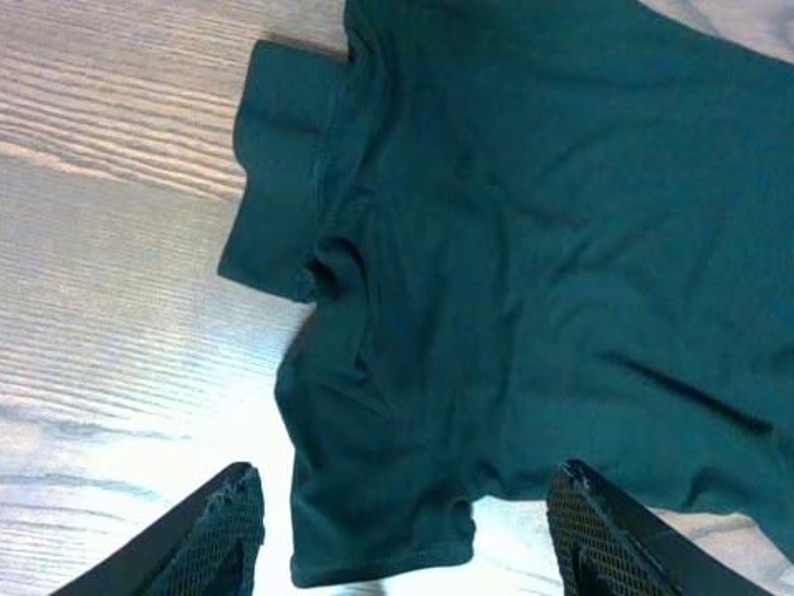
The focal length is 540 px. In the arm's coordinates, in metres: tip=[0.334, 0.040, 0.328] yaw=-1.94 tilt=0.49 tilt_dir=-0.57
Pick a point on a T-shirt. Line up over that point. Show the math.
T-shirt: pixel (589, 214)
Going straight down, the gripper lands at: (360, 349)
Gap right in the picture ≈ 0.189 m
Gap up in the picture ≈ 0.112 m
Picture right, in the arm's axes = (cos(yaw), sin(yaw)) = (cos(-1.94), sin(-1.94)) = (-0.361, -0.933)
Picture up, in the arm's axes = (-sin(yaw), cos(yaw)) = (0.933, -0.361)
Move = gap right × picture right + gap up × picture up = 0.189 × (-0.361, -0.933) + 0.112 × (0.933, -0.361) = (0.036, -0.217) m
Target = tip + move = (0.334, 0.040) + (0.036, -0.217) = (0.370, -0.177) m
Length of the move = √(0.036² + (-0.217)²) = 0.220 m
Lined up before moving (within 0.02 m)? 0.220 ≥ 0.02, so no
